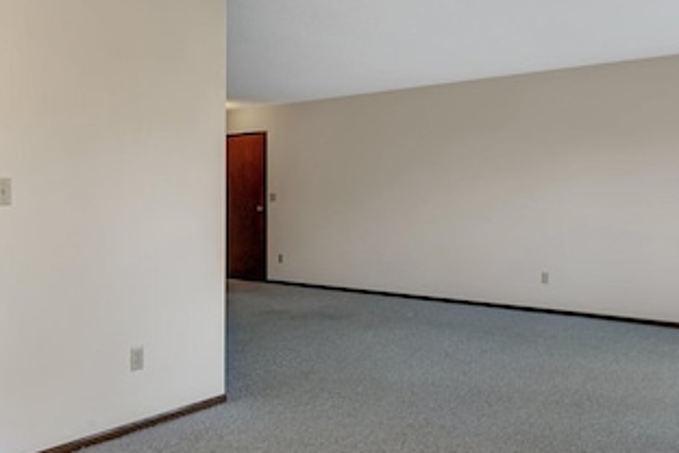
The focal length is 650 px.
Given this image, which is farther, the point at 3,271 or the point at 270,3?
the point at 270,3

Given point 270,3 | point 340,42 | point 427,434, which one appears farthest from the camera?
point 340,42

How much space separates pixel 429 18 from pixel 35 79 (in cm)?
264

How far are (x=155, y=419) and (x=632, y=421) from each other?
92.2 inches

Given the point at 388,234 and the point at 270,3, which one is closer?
the point at 270,3

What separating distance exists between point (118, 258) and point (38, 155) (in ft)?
1.92

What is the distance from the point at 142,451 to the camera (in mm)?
2832

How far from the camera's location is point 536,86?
20.3 ft

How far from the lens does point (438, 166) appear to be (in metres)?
6.92

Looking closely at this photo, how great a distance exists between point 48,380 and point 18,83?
122 centimetres

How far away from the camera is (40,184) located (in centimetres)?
266

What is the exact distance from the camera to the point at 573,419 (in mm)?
3330

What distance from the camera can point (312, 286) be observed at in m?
8.04

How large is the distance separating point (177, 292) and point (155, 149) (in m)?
0.72

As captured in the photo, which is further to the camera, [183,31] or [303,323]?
[303,323]

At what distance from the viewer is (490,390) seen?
3.80 meters

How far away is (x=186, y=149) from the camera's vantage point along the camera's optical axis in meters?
3.26

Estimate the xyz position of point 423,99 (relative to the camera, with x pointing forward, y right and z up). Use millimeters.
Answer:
(7018, 900, 1383)

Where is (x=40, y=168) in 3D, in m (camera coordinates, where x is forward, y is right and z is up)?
(2.65, -1.23, 0.24)

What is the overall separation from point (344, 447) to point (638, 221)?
3909mm

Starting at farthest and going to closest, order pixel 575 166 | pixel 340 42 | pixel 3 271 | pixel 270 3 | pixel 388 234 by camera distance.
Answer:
pixel 388 234
pixel 575 166
pixel 340 42
pixel 270 3
pixel 3 271

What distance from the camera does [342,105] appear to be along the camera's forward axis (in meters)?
7.72

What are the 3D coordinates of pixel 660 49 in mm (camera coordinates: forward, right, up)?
(5181, 2544, 1414)
